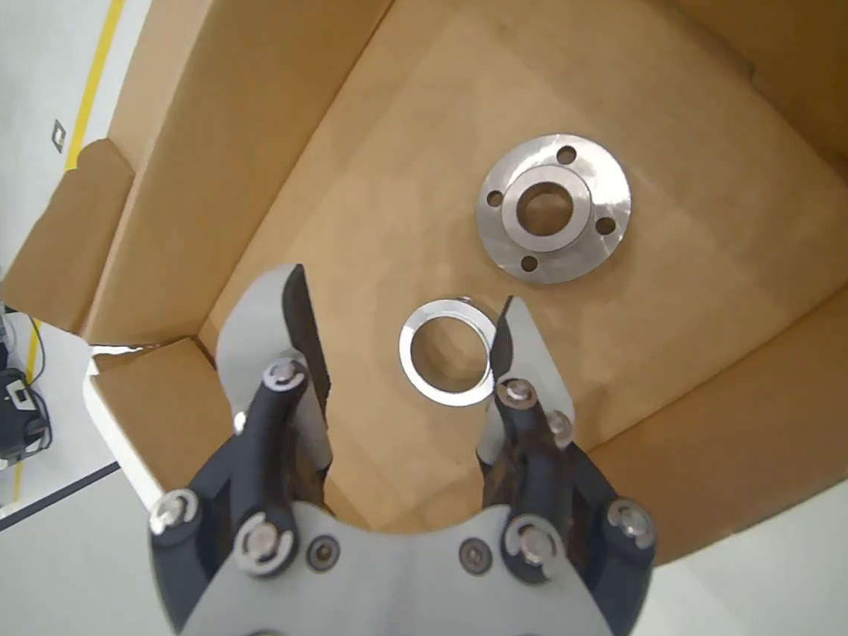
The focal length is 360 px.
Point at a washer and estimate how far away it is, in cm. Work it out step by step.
Location: (443, 308)
Edges: (446, 298), (446, 404)
Span in the image = 404 − 298 = 106 px
Physical span ≈ 4.9 cm
Distance = focal length × physical span ÷ span in the image = 360 × 4.9 ÷ 106 = 16.6 cm
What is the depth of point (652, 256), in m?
0.13
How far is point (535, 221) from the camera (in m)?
0.15
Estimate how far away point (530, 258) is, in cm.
14.7
